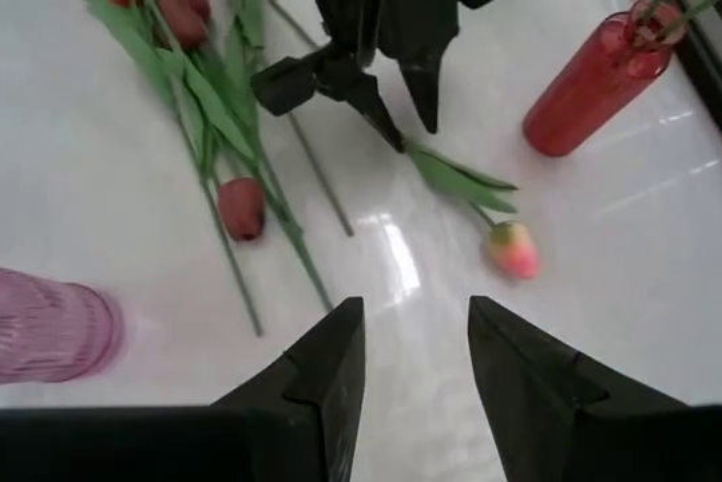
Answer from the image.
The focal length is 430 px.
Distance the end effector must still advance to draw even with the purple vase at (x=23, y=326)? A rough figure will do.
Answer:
9cm
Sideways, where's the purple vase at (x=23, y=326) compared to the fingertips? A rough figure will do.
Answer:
left by 19cm
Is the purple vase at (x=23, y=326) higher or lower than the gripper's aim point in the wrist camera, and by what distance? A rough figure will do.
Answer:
down by 6cm
